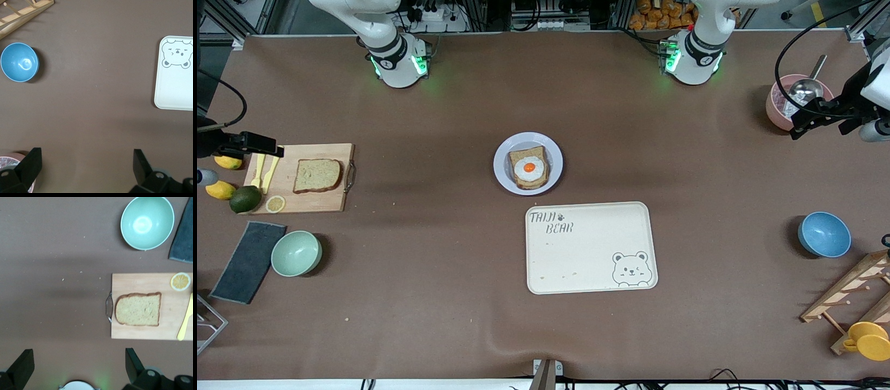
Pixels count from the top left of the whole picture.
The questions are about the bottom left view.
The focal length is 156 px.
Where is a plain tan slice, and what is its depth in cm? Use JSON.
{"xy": [138, 308], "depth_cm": 50.9}
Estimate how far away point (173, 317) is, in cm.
51.7
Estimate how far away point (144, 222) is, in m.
0.43
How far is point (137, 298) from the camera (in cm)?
49.9
